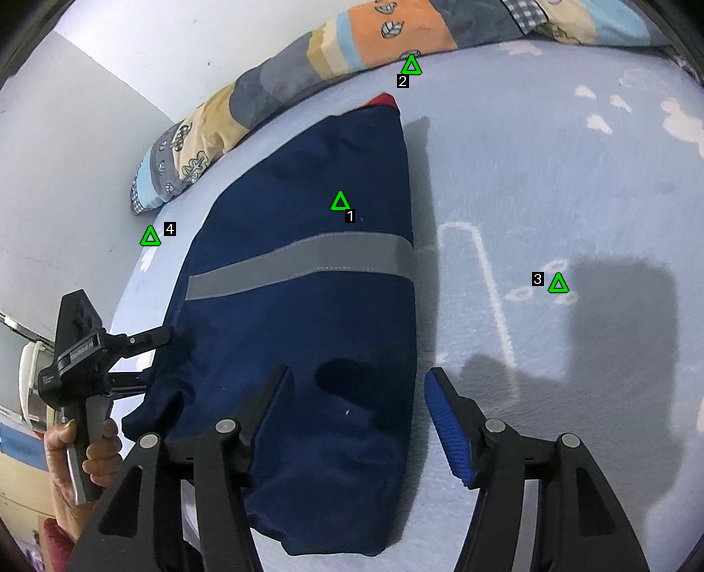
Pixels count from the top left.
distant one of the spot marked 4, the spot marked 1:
spot marked 4
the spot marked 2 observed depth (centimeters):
37.9
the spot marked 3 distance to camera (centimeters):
13.4
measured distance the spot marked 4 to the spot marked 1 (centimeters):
90.3
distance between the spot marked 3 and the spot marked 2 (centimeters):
47.2
